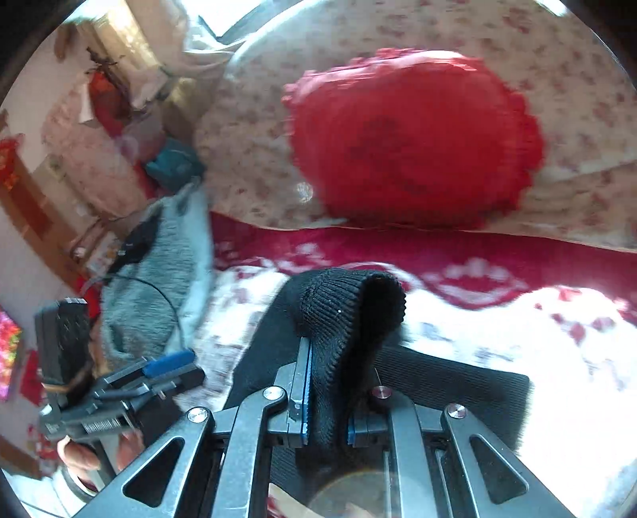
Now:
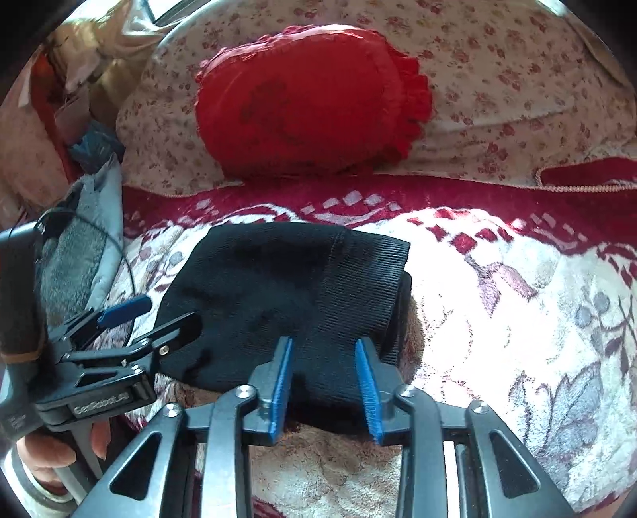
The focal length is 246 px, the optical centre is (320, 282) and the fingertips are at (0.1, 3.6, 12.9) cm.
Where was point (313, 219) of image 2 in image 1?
[435, 292]
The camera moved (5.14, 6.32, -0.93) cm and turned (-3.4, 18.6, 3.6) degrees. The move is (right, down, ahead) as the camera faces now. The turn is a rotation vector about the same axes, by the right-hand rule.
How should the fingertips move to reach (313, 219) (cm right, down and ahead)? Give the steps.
Same point in image 1: (435, 292)
Lens distortion: small
Corrected for the turn = (435, 292) rotated by (3.4, -18.6, -3.6) degrees = (348, 273)
Shift in y = 273 - 219 = 54 px
Pixels from centre = 273 - 282 = -9 px
Depth = (focal length * move down - pixels from centre * move ahead) / shift = (246 * 6.32 - (-9) * (-0.93)) / 54 = (1554.72 - 8.37) / 54 = 1546.35 / 54 = 28.6 cm
Right of the camera = (x - centre x) * depth / focal length = (313 - 320) * 28.6 / 246 = -0.8 cm
Down from the camera = (y - centre y) * depth / focal length = (219 - 282) * 28.6 / 246 = -7.3 cm
Offset = (right, down, depth) - fingertips = (-0.8, -7.3, 28.6) - (0.1, 3.6, 12.9) = (-0.9, -10.9, 15.7) cm
Between the fingers? no
